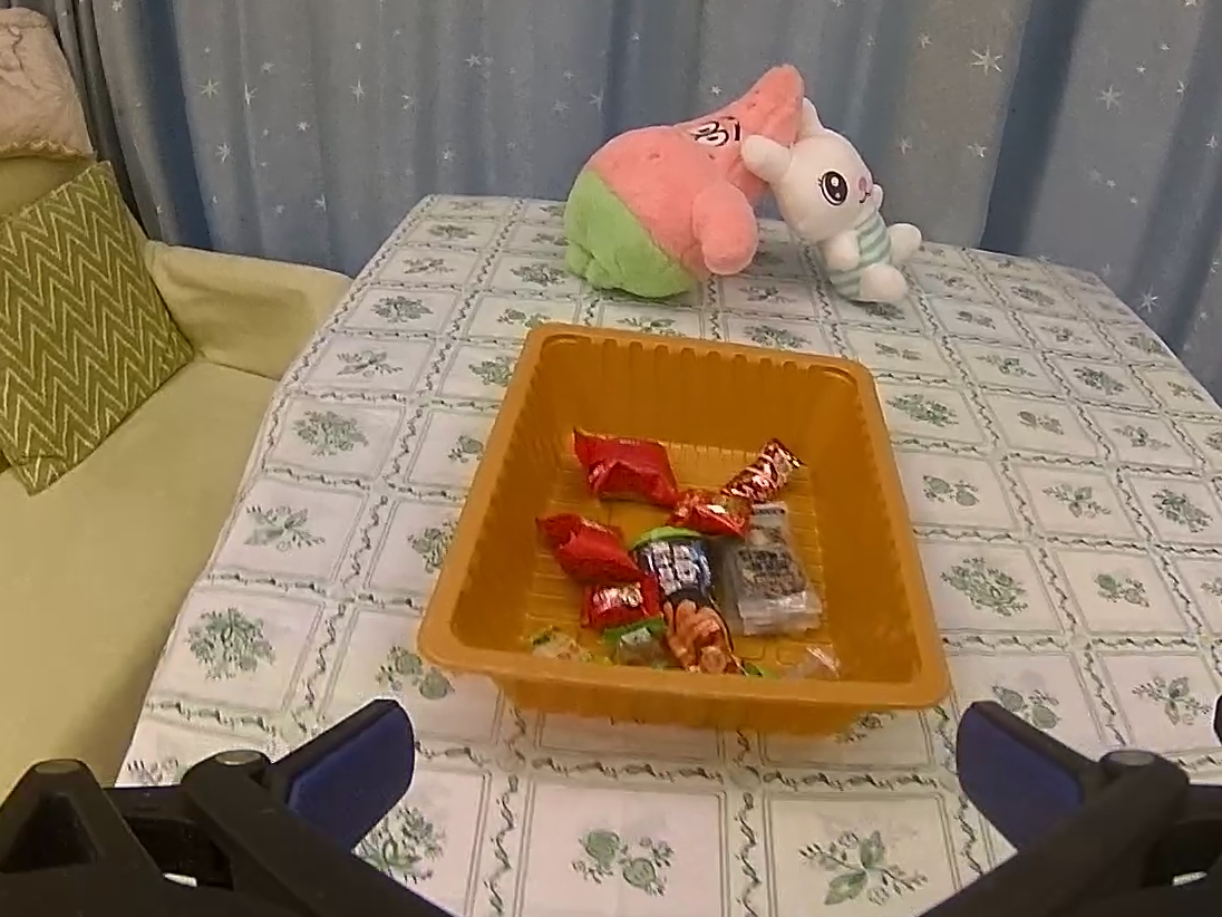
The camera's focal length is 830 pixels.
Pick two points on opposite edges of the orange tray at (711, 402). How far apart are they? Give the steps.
Real size ≈ 20.9 cm
Opposite edges: (464, 508), (918, 558)
Size in the image = √((918 − 464)² + (558 − 508)²) = 457 px
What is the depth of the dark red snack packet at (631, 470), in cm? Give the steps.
Real size ≈ 5.4 cm
Opposite edges: (579, 464), (674, 476)
Size in the image = √((674 − 579)² + (476 − 464)²) = 96 px
Depth = focal length × real size / size in the image = 830 × 5.4 / 96 = 46.7 cm
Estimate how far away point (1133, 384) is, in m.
0.67
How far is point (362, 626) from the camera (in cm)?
38.4
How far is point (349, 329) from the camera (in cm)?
58.6
